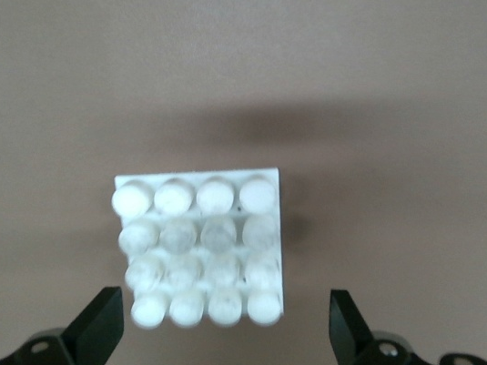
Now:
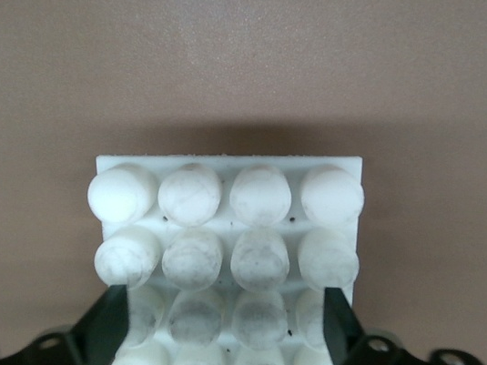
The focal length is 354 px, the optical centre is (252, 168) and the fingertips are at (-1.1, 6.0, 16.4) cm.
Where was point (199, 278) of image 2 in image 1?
[181, 247]
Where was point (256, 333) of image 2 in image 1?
[219, 280]
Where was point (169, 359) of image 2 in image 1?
[169, 299]
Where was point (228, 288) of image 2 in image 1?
[201, 253]
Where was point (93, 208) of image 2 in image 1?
[115, 209]
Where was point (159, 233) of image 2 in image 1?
[157, 221]
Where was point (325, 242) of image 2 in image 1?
[256, 222]
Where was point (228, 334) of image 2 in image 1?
[202, 281]
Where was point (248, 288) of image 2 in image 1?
[212, 251]
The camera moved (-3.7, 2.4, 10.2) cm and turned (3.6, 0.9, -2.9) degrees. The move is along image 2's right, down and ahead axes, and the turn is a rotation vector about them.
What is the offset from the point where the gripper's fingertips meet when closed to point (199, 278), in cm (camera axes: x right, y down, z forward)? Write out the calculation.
In image 1: (181, 247)
Lens distortion: small
With the camera's turn undone = (181, 247) rotated by (-3.6, -0.9, 2.9) degrees = (169, 267)
Disparity in x = 169 - 199 = -30 px
Pixels from centre = 169 - 252 = -83 px
Depth = (focal length * move right - pixels from centre * move ahead) / disparity = (354 * (-3.7) - (-83) * 10.2) / (-30) = (-1309.8 - (-846.6)) / (-30) = -463.2 / (-30) = 15.4 cm
Right of the camera = (x - centre x) * depth / focal length = (199 - 252) * 15.4 / 354 = -2.3 cm
Down from the camera = (y - centre y) * depth / focal length = (278 - 168) * 15.4 / 354 = 4.8 cm
From the fingertips = (right, down, depth) - fingertips = (-2.3, 4.8, 15.4) - (-1.1, 6.0, 16.4) = (-1.2, -1.2, -1.0) cm
Between the fingers? maybe
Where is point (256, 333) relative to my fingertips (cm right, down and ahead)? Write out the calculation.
In image 1: (219, 280)
Lens distortion: small
With the camera's turn undone = (219, 280) rotated by (-3.6, -0.9, 2.9) degrees = (206, 303)
Disparity in x = 206 - 256 = -50 px
Pixels from centre = 206 - 252 = -46 px
Depth = (focal length * move right - pixels from centre * move ahead) / disparity = (354 * (-3.7) - (-46) * 10.2) / (-50) = (-1309.8 - (-469.2)) / (-50) = -840.6 / (-50) = 16.8 cm
Right of the camera = (x - centre x) * depth / focal length = (256 - 252) * 16.8 / 354 = 0.2 cm
Down from the camera = (y - centre y) * depth / focal length = (333 - 168) * 16.8 / 354 = 7.8 cm
From the fingertips = (right, down, depth) - fingertips = (0.2, 7.8, 16.8) - (-1.1, 6.0, 16.4) = (1.3, 1.8, 0.4) cm
Between the fingers? no
